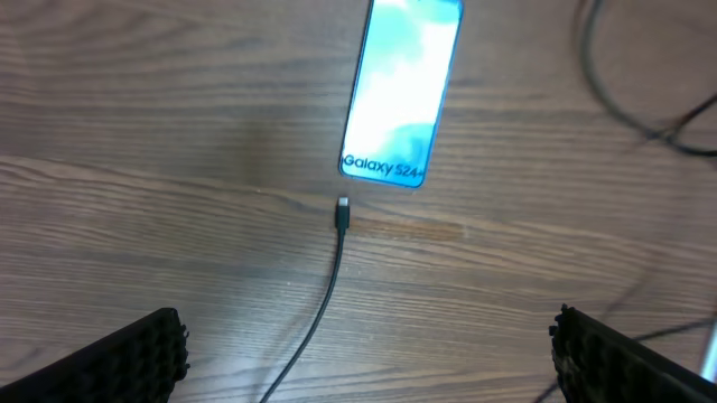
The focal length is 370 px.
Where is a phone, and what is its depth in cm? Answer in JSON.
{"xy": [411, 26], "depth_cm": 29.2}
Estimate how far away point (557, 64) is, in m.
0.324
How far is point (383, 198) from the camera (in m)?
0.326
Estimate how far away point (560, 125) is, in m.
0.336
